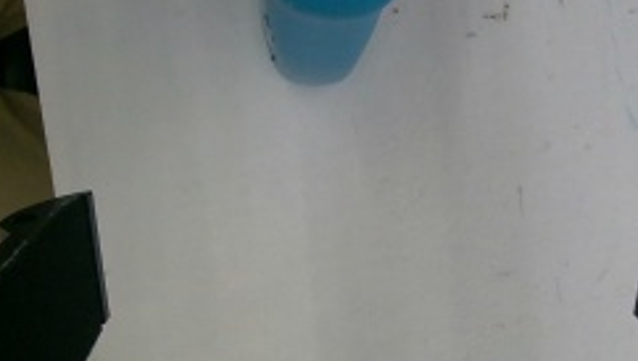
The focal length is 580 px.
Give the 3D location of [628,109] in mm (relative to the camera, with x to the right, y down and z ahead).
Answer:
(163, -38, 304)

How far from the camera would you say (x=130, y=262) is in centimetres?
29.1

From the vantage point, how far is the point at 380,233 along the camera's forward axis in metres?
0.297

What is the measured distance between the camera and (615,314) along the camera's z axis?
0.302 metres

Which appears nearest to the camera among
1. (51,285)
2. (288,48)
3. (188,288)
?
(51,285)

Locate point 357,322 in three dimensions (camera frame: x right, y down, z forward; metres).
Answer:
(0.020, 0.073, 0.296)

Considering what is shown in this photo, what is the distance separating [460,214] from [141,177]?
0.543 ft

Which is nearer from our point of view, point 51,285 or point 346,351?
point 51,285

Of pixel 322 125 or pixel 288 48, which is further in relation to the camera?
pixel 322 125

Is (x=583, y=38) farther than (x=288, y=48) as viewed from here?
Yes

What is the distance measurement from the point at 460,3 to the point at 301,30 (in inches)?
5.80

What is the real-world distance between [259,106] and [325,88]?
0.116 feet

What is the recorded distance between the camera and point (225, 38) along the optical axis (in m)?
0.294

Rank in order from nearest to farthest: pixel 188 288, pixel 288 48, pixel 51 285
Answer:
pixel 51 285
pixel 288 48
pixel 188 288

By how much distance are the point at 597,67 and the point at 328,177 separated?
0.153 meters

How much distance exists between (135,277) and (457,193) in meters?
0.171

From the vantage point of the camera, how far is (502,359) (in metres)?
0.299

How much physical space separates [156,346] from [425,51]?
205 millimetres

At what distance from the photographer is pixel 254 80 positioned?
29.5 centimetres

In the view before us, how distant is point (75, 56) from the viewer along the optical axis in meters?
0.290

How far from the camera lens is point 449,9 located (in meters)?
0.300

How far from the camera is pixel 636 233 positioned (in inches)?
11.95

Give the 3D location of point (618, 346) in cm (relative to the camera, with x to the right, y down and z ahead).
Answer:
(15.6, 8.7, 30.2)
